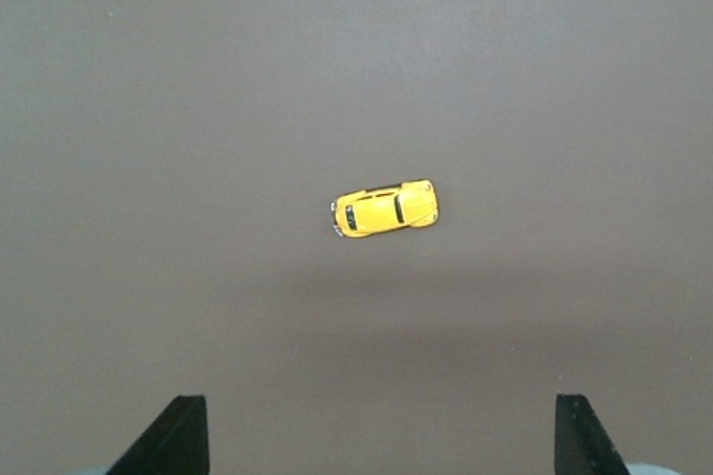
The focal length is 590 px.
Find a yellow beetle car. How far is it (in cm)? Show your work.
Pixel: (373, 211)
Endpoints: (333, 218), (437, 200)
Span in pixels = √((437 - 333)² + (218 - 200)²) = 106 px
Actual span ≈ 10.8 cm
Distance = focal length × actual span / span in pixels = 590 × 10.8 / 106 = 60.1 cm
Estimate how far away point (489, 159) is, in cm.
62.0
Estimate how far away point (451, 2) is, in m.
0.603
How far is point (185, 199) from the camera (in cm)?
63.4
